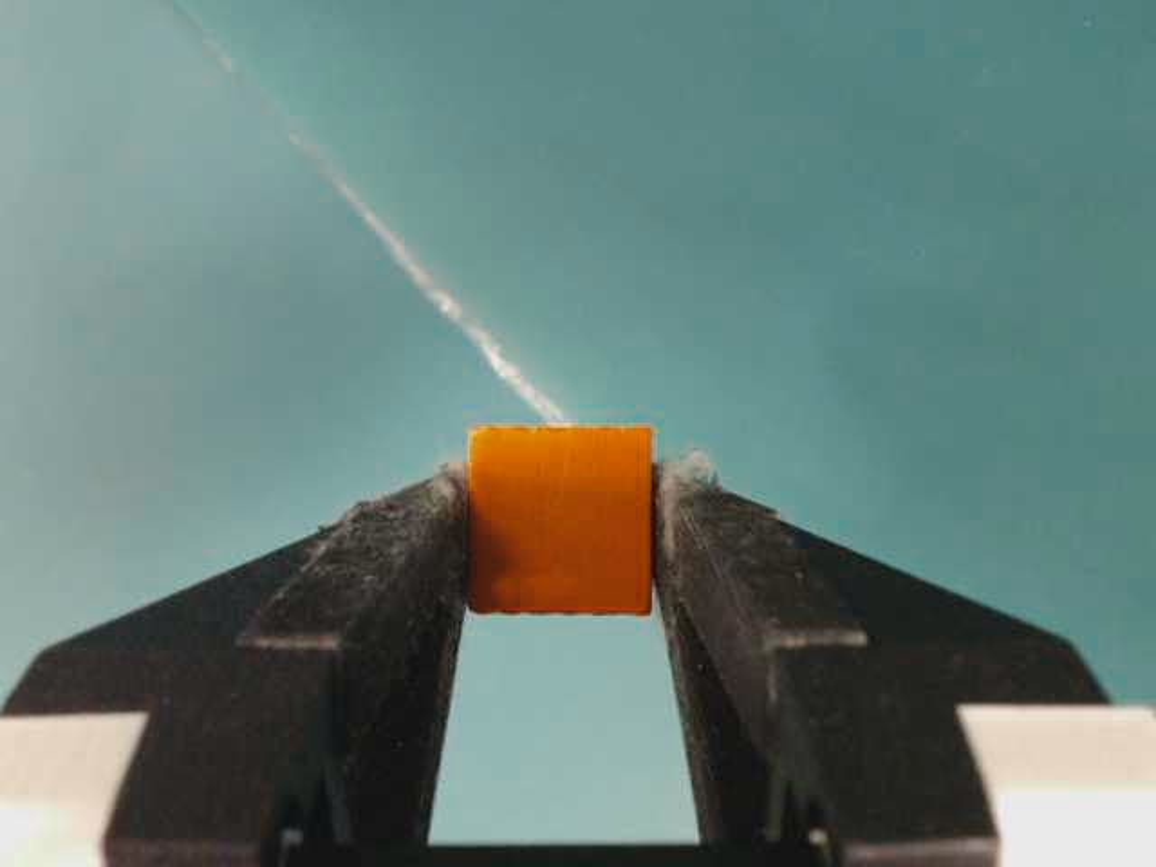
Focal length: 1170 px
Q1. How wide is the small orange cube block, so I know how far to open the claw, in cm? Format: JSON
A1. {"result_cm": 2.2}

